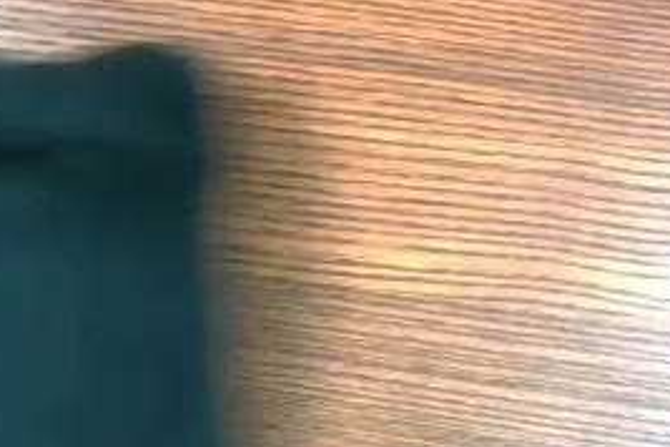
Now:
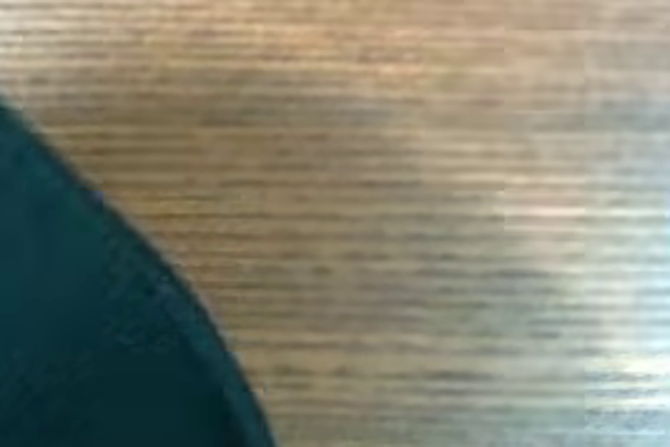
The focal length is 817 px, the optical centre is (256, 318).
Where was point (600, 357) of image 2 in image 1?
[355, 246]
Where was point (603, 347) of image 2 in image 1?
[358, 239]
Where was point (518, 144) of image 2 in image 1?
[301, 75]
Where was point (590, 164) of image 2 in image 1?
[356, 96]
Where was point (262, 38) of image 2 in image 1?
out of view
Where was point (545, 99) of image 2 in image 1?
[324, 42]
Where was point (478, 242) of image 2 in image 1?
[266, 147]
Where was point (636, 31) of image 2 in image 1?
out of view
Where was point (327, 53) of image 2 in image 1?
out of view
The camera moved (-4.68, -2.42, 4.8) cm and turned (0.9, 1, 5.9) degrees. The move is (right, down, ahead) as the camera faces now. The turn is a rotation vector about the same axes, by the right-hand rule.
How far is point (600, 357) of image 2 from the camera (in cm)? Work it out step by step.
Same point in image 1: (355, 246)
Lens distortion: small
Corrected for the turn = (355, 246) rotated by (-0.9, -1, -5.9) degrees = (333, 250)
Disparity in x = 333 - 600 = -267 px
Pixels from centre = 333 - 256 = 77 px
Depth = (focal length * move right - pixels from centre * move ahead) / disparity = (817 * (-4.68) - 77 * 4.8) / (-267) = (-3823.56 - 369.6) / (-267) = -4193.16 / (-267) = 15.7 cm
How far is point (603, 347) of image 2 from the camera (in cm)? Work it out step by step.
Same point in image 1: (358, 239)
Lens distortion: small
Corrected for the turn = (358, 239) rotated by (-0.9, -1, -5.9) degrees = (335, 243)
Disparity in x = 335 - 603 = -268 px
Pixels from centre = 335 - 256 = 79 px
Depth = (focal length * move right - pixels from centre * move ahead) / disparity = (817 * (-4.68) - 79 * 4.8) / (-268) = (-3823.56 - 379.2) / (-268) = -4202.76 / (-268) = 15.7 cm
